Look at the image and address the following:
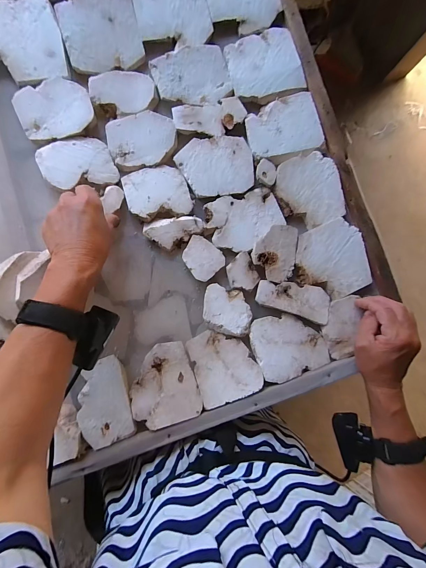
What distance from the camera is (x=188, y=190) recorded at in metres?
0.417

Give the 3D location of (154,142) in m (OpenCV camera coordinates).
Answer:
(-0.088, -0.213, 0.412)

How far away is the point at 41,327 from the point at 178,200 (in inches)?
9.88

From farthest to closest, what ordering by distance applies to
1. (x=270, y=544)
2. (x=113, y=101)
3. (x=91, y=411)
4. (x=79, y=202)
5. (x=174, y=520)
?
(x=113, y=101), (x=91, y=411), (x=79, y=202), (x=174, y=520), (x=270, y=544)

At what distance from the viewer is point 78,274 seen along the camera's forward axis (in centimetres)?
28.8

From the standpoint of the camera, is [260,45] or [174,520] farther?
[260,45]

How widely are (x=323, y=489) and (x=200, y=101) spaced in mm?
518

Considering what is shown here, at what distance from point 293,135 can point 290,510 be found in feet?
1.517

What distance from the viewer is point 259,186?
1.381ft

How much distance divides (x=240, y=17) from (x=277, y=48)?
73 millimetres

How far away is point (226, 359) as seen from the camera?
38.8 cm

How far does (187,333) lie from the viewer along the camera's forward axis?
0.426 m

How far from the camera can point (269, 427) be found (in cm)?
41.9

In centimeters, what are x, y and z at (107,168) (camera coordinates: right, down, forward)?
(-15.6, -17.1, 40.5)

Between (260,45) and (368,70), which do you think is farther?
(368,70)

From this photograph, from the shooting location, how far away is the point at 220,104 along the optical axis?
1.388 feet

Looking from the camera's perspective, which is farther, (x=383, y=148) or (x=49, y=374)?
(x=383, y=148)

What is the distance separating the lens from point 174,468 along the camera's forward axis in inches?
14.01

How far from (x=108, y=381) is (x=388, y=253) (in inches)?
56.74

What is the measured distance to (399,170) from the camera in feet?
4.643

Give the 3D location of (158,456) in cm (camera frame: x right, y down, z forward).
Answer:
(-7.4, 23.3, 37.1)

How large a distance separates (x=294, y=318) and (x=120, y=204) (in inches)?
11.90

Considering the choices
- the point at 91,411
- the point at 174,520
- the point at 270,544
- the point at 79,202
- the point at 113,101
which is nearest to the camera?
the point at 270,544
